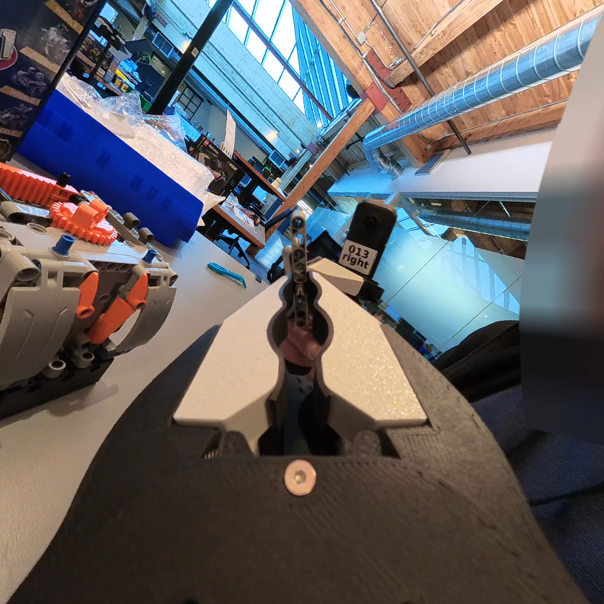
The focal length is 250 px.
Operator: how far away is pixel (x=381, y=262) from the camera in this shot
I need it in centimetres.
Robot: around 400.7 centimetres
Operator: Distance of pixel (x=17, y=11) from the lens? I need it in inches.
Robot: around 8.4 inches
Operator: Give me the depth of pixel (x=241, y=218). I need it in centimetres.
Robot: around 185.1 centimetres
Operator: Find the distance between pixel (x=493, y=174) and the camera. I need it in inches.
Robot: around 104.6 inches
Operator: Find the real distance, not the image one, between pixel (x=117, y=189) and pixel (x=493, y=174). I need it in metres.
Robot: around 3.426 metres
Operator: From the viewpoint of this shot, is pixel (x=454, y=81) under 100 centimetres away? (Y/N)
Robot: N
